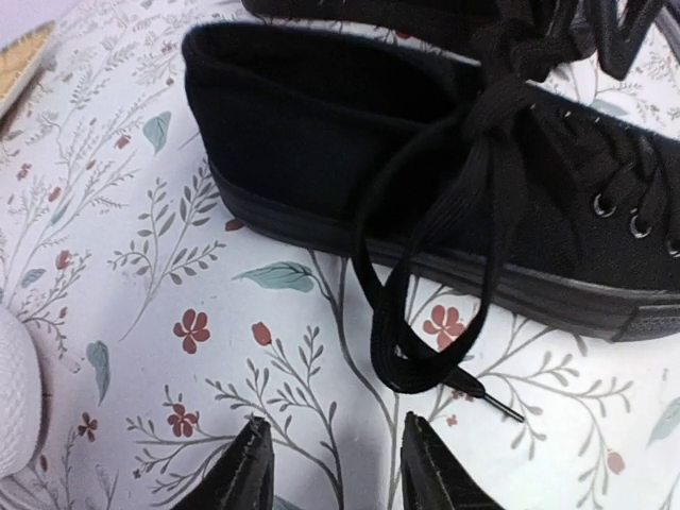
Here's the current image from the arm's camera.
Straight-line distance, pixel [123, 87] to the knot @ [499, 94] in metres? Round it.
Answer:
About 0.24m apart.
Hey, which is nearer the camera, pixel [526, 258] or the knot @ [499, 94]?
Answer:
The knot @ [499, 94] is nearer the lens.
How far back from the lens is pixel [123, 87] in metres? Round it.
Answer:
Looks like 0.21m.
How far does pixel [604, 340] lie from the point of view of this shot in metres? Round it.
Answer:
0.11m, roughly.
